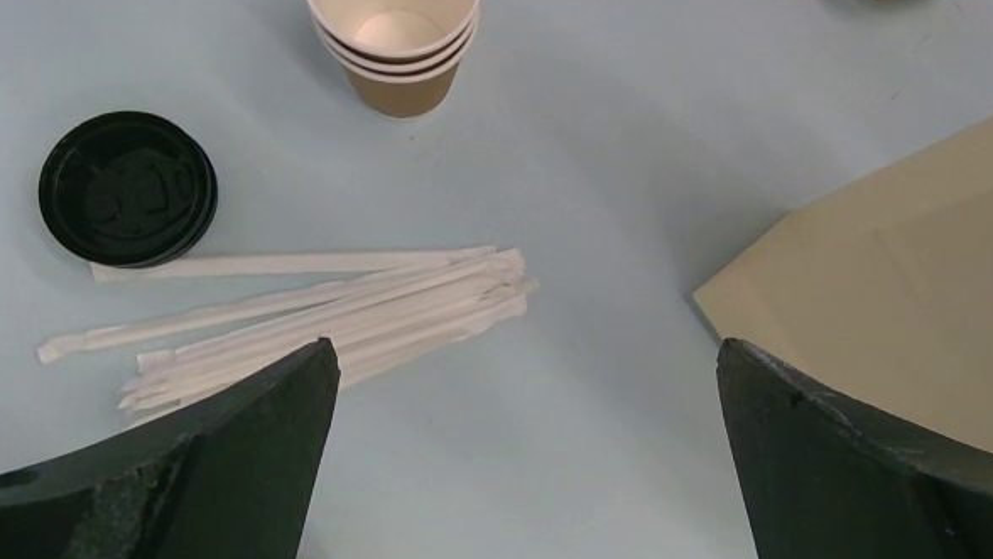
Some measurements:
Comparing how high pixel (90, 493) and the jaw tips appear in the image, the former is lower.
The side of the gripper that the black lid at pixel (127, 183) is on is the left.
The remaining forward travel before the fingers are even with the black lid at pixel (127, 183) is 211 millimetres.
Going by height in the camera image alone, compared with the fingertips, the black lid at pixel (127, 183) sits higher.
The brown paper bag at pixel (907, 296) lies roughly 222 millimetres from the fingertips.
